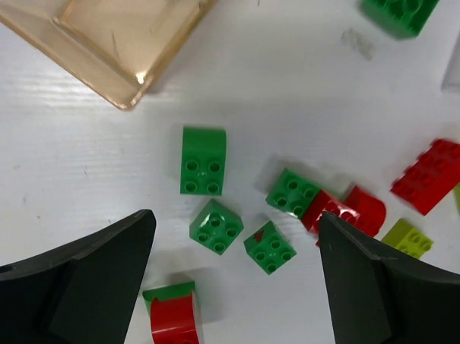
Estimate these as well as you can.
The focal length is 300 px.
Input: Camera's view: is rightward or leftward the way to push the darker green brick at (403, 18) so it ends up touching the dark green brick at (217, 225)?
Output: leftward
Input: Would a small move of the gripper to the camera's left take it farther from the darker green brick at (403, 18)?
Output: yes
